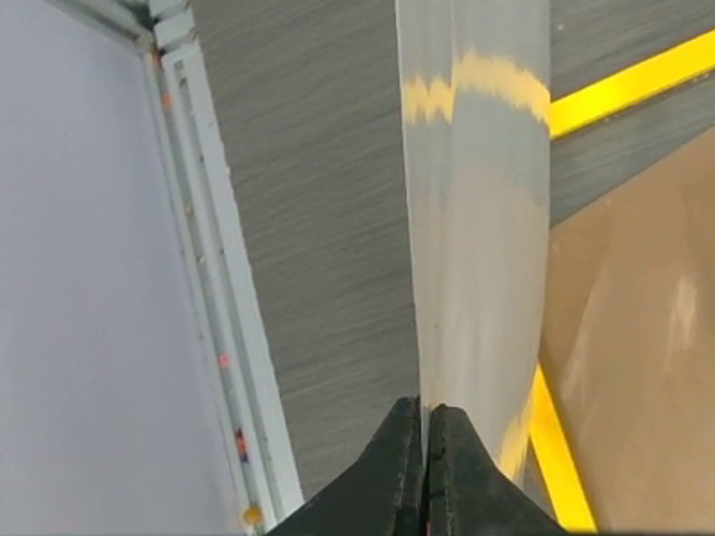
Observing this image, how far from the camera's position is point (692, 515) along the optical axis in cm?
44.3

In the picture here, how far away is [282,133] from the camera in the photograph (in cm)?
60.7

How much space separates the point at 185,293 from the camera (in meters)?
0.666

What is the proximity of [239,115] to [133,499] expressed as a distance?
29.7 cm

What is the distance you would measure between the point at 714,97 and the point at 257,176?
13.09 inches

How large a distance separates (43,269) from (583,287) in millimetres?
358

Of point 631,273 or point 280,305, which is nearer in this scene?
point 631,273

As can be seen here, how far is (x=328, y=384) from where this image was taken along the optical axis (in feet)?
1.849

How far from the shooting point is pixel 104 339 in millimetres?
569

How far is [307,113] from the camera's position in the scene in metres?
0.599

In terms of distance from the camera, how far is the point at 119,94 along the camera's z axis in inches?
26.82

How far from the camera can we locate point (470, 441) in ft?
0.373

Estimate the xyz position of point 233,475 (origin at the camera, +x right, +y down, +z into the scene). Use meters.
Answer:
(-0.097, 0.166, 0.621)

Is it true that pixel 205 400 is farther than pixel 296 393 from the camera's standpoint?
Yes

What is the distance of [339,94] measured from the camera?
0.590 m

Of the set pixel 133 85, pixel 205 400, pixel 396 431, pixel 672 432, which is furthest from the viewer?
pixel 133 85

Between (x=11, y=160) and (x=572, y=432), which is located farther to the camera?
(x=11, y=160)

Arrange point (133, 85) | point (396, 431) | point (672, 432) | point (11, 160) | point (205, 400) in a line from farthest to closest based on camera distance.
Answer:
1. point (133, 85)
2. point (205, 400)
3. point (11, 160)
4. point (672, 432)
5. point (396, 431)

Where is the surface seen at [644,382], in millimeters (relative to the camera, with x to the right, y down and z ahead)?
(180, 72, 465)

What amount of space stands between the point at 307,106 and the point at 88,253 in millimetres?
193

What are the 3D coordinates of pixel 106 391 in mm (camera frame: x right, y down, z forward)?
(-172, 87, 552)

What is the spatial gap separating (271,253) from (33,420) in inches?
7.92
